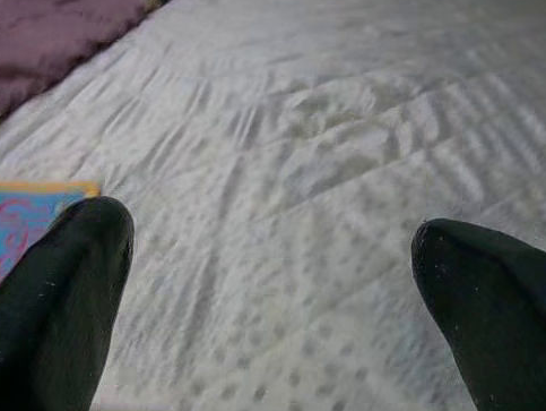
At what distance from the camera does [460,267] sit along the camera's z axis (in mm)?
86

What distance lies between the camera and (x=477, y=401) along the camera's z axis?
0.266 ft

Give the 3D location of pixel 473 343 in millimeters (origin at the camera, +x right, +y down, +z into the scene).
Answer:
(35, 24, 82)

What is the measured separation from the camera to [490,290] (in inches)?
3.02

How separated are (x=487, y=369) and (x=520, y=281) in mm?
18

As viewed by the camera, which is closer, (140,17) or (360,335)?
(360,335)

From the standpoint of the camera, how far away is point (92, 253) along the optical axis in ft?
0.245

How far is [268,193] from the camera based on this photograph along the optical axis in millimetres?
407

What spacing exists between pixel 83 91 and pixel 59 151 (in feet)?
0.502

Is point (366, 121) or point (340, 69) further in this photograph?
point (340, 69)

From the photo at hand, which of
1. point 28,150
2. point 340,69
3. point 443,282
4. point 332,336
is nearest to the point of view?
point 443,282

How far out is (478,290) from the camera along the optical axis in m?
0.080

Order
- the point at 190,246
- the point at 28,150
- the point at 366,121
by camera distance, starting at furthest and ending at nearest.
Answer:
the point at 366,121 → the point at 28,150 → the point at 190,246

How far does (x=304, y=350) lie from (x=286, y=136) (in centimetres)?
27.3

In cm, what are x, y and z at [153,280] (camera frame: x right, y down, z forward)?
(-8.3, 5.1, 31.3)

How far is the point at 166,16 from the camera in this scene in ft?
2.827

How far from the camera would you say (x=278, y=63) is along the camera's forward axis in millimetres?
683

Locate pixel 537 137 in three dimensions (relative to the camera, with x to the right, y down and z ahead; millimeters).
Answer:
(299, -77, 535)

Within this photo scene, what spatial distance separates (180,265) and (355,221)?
147 mm

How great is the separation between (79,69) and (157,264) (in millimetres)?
415

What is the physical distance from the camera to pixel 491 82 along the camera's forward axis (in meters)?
0.675
